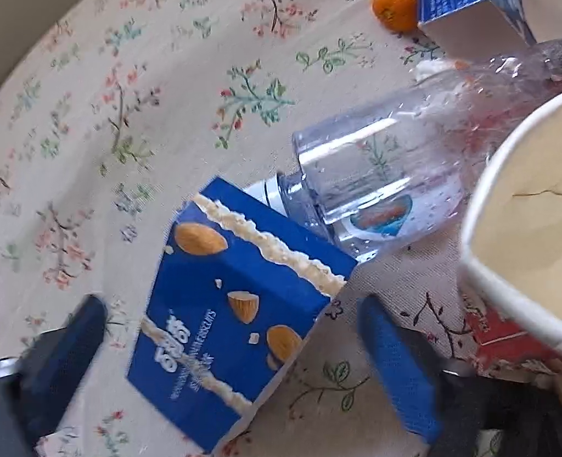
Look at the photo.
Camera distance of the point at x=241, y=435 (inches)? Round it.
5

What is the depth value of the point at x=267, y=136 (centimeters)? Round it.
17

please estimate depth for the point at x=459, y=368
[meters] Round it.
0.07

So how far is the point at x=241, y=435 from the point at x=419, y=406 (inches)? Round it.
4

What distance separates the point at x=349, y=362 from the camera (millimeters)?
130

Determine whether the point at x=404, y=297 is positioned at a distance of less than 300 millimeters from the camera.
yes

